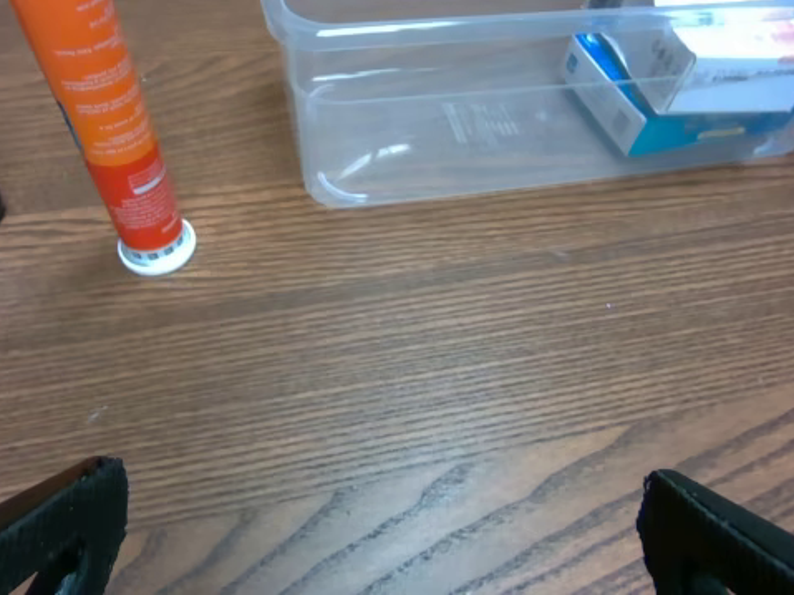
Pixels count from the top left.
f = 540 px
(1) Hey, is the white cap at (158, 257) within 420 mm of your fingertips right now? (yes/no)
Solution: Yes.
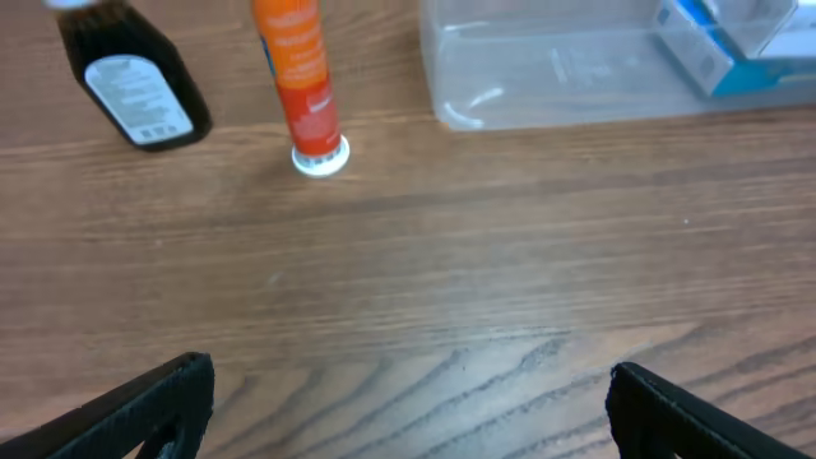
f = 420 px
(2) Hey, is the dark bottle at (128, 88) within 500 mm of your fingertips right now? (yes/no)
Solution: Yes.
